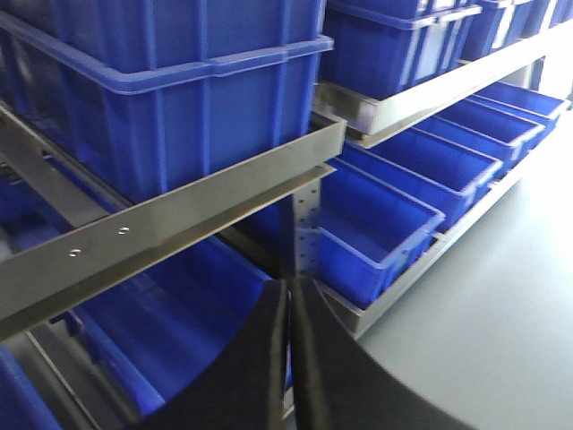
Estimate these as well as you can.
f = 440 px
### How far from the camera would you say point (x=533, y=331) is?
Around 1.39 m.

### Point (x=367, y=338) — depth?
Around 1.40 m.

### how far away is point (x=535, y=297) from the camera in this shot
Around 1.53 m.

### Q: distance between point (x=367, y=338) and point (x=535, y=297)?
Around 0.62 m.

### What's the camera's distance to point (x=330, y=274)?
Around 1.21 m.

